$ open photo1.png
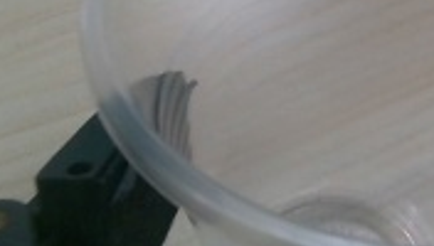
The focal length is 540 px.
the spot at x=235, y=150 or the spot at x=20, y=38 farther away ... the spot at x=20, y=38
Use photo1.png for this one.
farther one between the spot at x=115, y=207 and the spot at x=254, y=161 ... the spot at x=254, y=161
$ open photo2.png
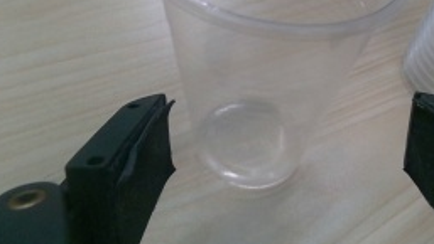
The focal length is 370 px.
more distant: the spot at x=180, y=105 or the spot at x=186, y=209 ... the spot at x=180, y=105
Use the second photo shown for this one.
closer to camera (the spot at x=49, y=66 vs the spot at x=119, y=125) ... the spot at x=119, y=125
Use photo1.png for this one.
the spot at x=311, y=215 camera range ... 139 mm
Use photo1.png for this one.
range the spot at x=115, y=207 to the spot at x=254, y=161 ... 80 mm
